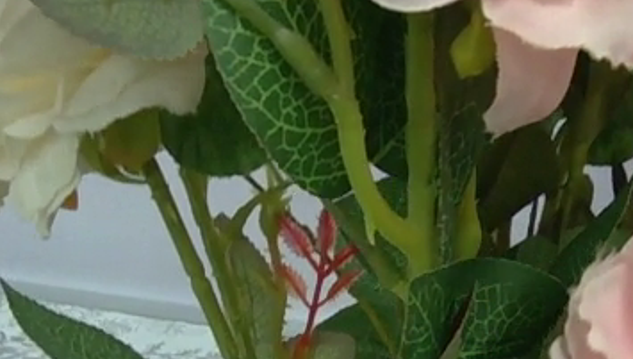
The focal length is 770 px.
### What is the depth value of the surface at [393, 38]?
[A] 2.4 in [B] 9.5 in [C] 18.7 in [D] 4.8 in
D

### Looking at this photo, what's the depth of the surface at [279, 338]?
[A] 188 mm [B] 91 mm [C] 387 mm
A

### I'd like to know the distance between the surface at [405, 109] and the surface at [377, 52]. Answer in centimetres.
1.0 cm

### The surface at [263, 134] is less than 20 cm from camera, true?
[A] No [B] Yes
B

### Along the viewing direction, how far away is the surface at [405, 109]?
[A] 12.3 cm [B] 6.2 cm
A

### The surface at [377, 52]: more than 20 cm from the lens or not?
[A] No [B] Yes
A

